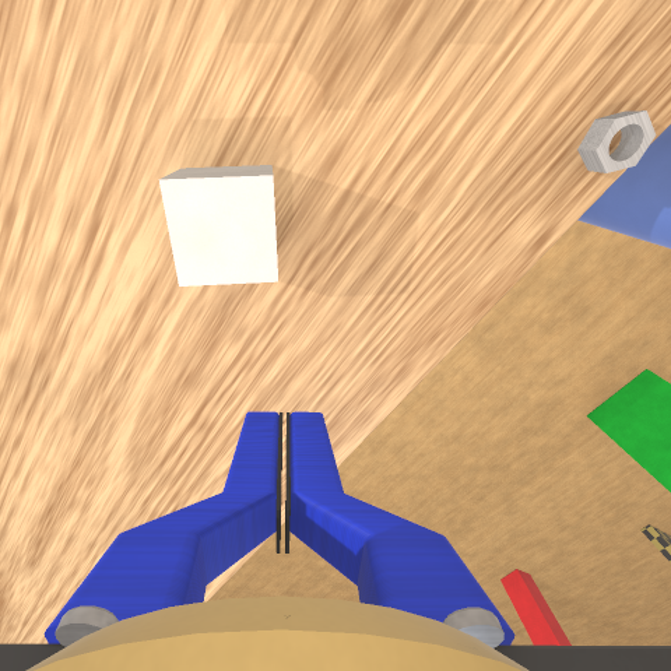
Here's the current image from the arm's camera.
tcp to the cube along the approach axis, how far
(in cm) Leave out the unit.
10.5

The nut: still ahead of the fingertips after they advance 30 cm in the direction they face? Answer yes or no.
No

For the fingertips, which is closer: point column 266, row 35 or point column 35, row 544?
point column 266, row 35

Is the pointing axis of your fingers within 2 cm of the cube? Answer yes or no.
No

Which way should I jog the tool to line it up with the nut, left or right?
right

